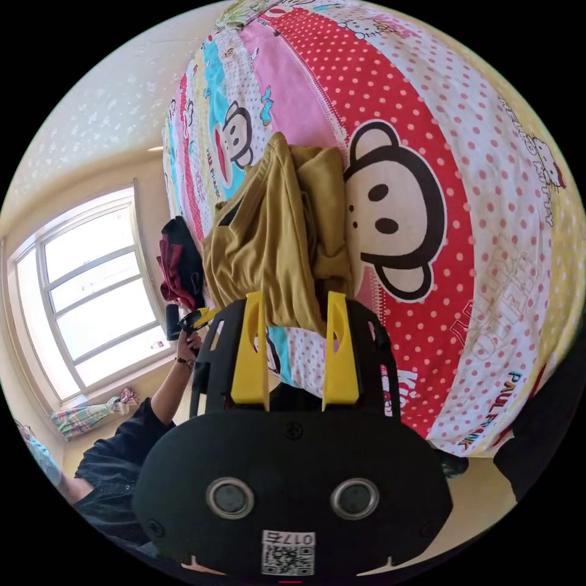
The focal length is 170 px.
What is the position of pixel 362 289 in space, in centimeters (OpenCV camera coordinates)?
(7.9, -1.1, 18.2)

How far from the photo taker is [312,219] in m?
0.17

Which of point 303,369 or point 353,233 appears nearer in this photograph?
point 353,233

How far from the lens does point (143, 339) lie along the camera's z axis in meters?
1.18

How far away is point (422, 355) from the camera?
147mm

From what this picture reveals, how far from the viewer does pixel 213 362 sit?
7.0 centimetres

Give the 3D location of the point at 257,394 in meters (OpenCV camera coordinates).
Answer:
(-0.014, 0.038, 0.061)

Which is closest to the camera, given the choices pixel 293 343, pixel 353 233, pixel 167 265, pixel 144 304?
pixel 353 233

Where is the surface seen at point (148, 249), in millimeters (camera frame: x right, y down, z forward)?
(-1158, -399, 1044)

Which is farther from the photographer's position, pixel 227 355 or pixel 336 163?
pixel 336 163

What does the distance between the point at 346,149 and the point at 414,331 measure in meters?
0.20

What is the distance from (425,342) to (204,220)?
590 mm

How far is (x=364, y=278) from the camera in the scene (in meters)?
0.18

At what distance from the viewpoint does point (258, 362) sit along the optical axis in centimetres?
7.2

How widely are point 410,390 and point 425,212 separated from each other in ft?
0.65

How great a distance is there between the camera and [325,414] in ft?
0.16

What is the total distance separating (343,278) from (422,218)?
101mm

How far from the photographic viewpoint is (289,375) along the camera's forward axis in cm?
36.8

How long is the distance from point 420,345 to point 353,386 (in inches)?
5.53

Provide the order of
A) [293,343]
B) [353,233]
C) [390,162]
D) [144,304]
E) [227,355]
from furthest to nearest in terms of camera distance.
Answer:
[144,304] > [293,343] > [353,233] > [390,162] > [227,355]

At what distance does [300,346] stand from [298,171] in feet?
0.89

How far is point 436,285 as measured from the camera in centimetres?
12.4

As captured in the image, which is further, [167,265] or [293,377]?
[167,265]
